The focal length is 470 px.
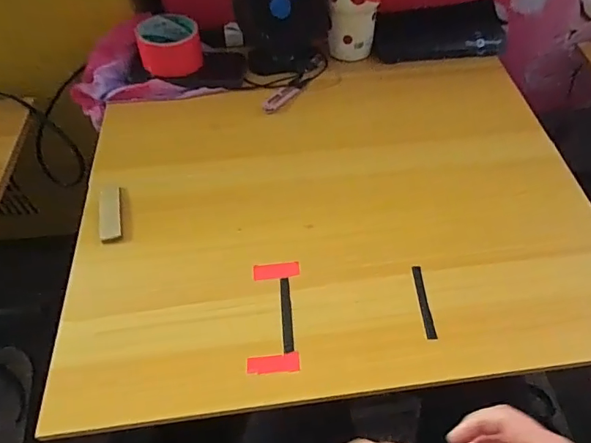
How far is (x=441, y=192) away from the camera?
537 millimetres

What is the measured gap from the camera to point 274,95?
2.248ft

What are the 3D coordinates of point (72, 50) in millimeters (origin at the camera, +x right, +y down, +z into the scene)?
(-422, -322, 941)

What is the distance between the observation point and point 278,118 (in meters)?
0.665

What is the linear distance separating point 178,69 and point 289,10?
0.615 ft

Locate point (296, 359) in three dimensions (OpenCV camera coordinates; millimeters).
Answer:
(2, 132, 435)

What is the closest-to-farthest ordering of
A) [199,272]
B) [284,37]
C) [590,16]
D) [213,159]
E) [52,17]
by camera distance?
[199,272]
[213,159]
[284,37]
[590,16]
[52,17]

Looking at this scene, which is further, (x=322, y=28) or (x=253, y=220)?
(x=322, y=28)

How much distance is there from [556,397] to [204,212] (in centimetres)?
83.0

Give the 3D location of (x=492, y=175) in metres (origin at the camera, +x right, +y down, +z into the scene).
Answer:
(0.229, -0.053, 0.530)

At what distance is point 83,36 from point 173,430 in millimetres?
760

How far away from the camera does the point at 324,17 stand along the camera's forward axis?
0.719 metres

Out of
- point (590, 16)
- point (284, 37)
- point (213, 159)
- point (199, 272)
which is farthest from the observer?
point (590, 16)

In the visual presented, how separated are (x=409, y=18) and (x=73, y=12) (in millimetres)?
615

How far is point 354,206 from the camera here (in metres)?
0.546

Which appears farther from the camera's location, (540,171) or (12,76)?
(12,76)

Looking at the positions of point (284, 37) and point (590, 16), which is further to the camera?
point (590, 16)

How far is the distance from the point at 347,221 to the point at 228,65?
0.336 meters

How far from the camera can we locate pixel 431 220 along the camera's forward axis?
526 mm

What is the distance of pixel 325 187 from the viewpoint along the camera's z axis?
56.6cm

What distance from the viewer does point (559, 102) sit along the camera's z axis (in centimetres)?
91.7

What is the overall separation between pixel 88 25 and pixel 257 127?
497mm

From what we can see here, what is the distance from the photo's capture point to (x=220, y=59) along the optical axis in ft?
2.373
